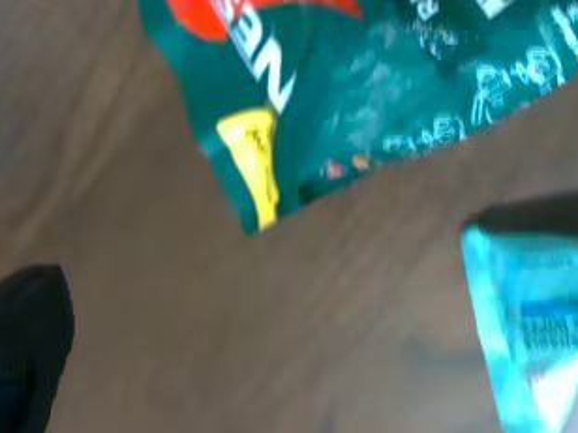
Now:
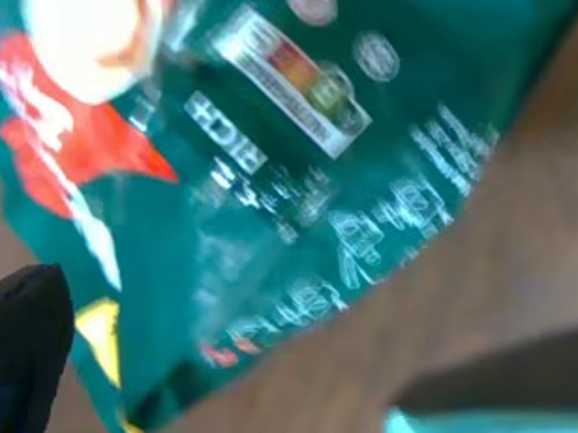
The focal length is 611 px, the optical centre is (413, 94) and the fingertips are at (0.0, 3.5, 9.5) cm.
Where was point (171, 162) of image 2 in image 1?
[358, 0]
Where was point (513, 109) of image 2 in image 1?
out of view
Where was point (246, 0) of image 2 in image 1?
out of view
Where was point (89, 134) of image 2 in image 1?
out of view
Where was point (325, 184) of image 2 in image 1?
[478, 38]
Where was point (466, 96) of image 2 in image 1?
out of view
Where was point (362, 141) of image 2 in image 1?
[512, 8]
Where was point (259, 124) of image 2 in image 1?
out of view
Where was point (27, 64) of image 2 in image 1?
out of view
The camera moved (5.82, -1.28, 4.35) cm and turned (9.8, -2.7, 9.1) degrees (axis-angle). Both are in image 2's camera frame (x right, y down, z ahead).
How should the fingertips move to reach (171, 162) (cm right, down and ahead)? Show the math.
Same point in image 1: (358, 0)
Lens distortion: small
Corrected for the turn = (358, 0) rotated by (-9.8, 2.7, -9.1) degrees = (382, 112)
Shift in x = 382 - 171 = 211 px
Pixels from centre = 382 - 413 = -31 px
Depth = (focal length * move right - pixels from centre * move ahead) / shift = (611 * 5.82 - (-31) * 4.35) / 211 = (3556.02 - (-134.85)) / 211 = 3690.87 / 211 = 17.5 cm
Right of the camera = (x - centre x) * depth / focal length = (171 - 413) * 17.5 / 611 = -6.9 cm
Down from the camera = (y - centre y) * depth / focal length = (162 - 94) * 17.5 / 611 = 1.9 cm
Offset = (right, down, depth) - fingertips = (-6.9, 1.9, 17.5) - (0.0, 3.5, 9.5) = (-6.9, -1.6, 8.0) cm
Between the fingers? no
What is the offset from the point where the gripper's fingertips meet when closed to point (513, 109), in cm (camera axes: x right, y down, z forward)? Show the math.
Same point in image 1: out of view, so can't triangulate
Depth by eye ≈ 18.4 cm
Right of the camera = (x - centre x) * depth / focal length = (513 - 413) * 18.4 / 611 = 3.0 cm
Down from the camera = (y - centre y) * depth / focal length = (109 - 94) * 18.4 / 611 = 0.5 cm
Offset = (right, down, depth) - fingertips = (3.0, 0.5, 18.4) - (0.0, 3.5, 9.5) = (3.0, -3.0, 8.9) cm
Between the fingers? no
